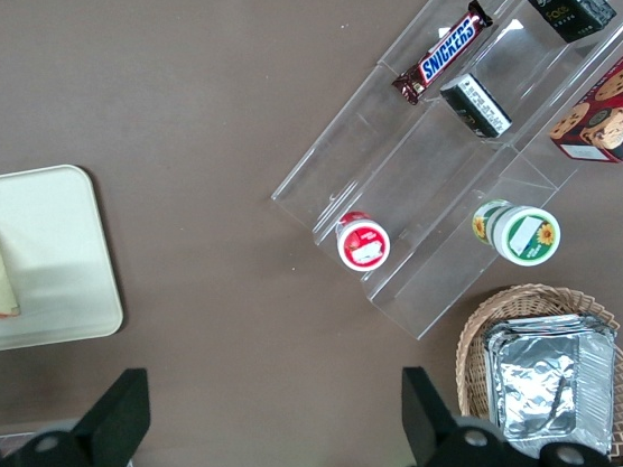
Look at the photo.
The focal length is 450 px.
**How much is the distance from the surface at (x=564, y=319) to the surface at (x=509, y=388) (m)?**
0.114 m.

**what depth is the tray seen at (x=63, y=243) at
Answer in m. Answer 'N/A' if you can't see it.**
0.631 m.

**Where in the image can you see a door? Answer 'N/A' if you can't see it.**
N/A

